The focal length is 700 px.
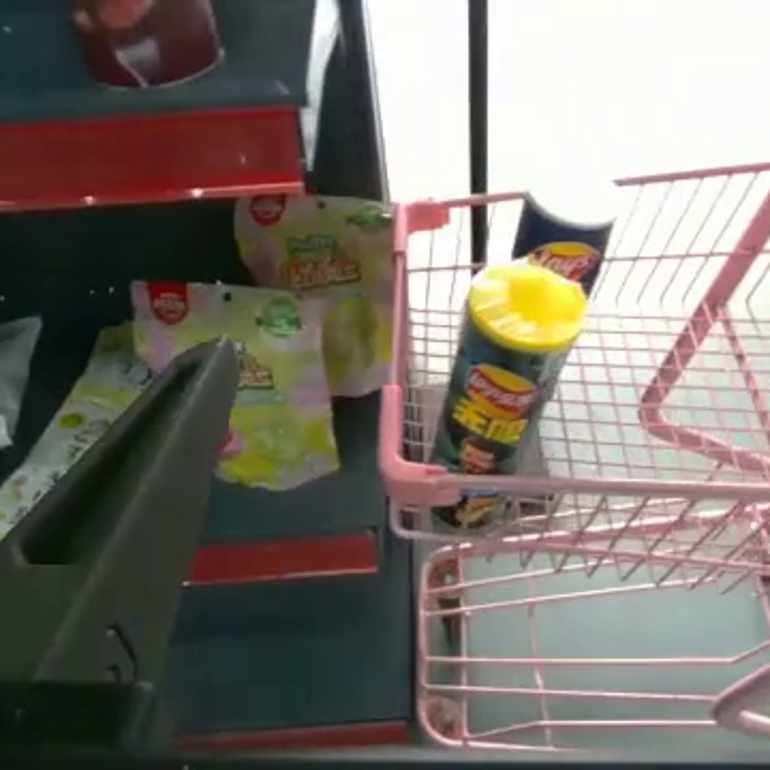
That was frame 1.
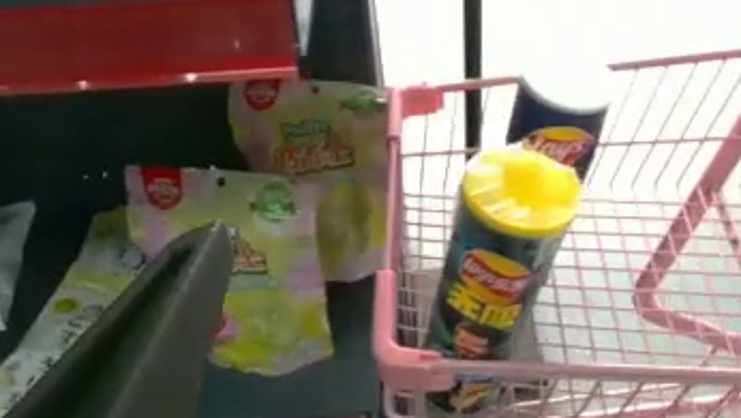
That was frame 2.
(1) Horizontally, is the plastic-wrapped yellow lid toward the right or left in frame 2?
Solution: right
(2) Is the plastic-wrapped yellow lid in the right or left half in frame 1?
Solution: right
